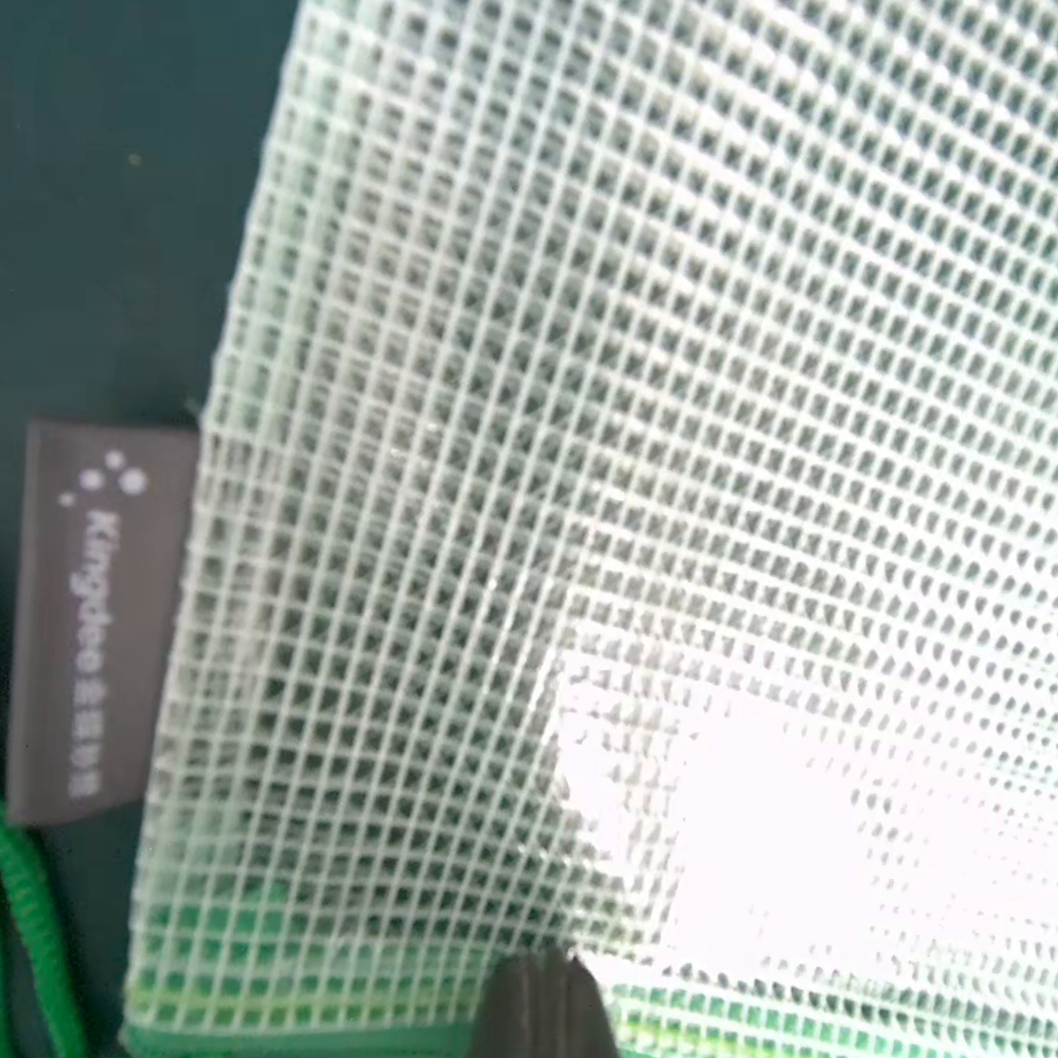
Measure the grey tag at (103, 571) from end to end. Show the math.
Actual span ≈ 3.6 cm
Endpoints: (86, 815), (114, 428)
Span in pixels = sqrt((114 - 86)^2 + (815 - 428)^2) = 388 px
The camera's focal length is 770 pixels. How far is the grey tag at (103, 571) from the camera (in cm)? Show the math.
Distance from the camera = focal length * actual span / span in pixels = 770 * 3.6 / 388 = 7.1 cm
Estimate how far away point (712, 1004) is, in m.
0.102
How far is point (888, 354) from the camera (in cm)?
8.6
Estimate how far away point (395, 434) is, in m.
0.078
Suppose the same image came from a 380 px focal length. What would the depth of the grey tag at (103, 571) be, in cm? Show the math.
Distance from the camera = focal length * actual span / span in pixels = 380 * 3.6 / 388 = 3.5 cm
